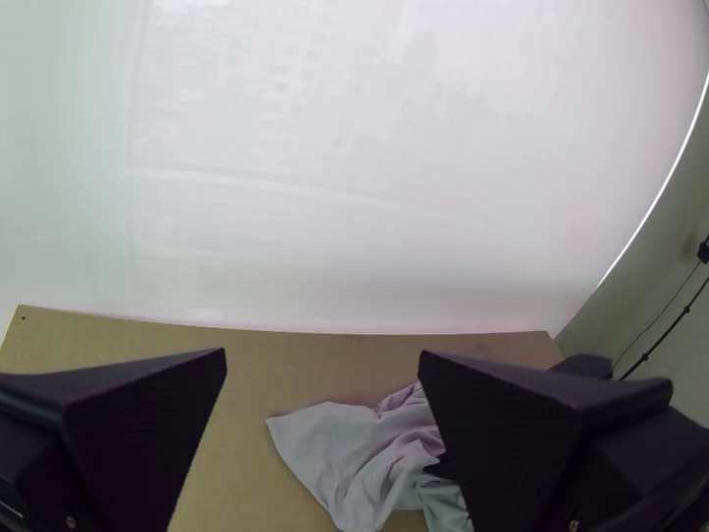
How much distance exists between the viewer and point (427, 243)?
56.2 centimetres

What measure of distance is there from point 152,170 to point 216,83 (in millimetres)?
132

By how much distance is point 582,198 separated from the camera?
0.613m

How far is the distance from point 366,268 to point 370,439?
0.267 m

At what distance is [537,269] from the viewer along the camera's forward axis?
0.724 metres

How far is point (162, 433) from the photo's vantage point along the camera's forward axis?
0.200ft

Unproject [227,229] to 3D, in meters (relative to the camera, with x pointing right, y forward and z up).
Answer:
(-0.168, 0.431, 0.050)

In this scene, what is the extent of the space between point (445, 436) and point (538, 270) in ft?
2.507

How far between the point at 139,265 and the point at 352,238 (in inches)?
12.47

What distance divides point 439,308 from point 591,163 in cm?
45.3

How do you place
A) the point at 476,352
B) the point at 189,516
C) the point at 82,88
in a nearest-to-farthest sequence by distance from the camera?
the point at 82,88 → the point at 189,516 → the point at 476,352

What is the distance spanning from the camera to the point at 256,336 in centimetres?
52.1

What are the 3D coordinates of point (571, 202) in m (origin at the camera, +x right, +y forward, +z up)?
(0.465, 0.609, 0.135)

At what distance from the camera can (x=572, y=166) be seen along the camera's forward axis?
0.541m

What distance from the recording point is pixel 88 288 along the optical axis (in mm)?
402

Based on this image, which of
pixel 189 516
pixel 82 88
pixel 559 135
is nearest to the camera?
pixel 82 88

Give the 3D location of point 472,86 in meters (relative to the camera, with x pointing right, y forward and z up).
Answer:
(0.161, 0.388, 0.237)

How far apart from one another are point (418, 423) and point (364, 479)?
11.7 centimetres

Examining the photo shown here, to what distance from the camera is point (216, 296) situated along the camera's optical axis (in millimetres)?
494

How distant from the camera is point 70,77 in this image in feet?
0.741

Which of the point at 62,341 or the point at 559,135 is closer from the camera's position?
the point at 62,341

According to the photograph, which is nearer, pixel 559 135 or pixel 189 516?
pixel 189 516

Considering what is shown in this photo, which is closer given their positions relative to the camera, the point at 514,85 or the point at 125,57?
the point at 125,57
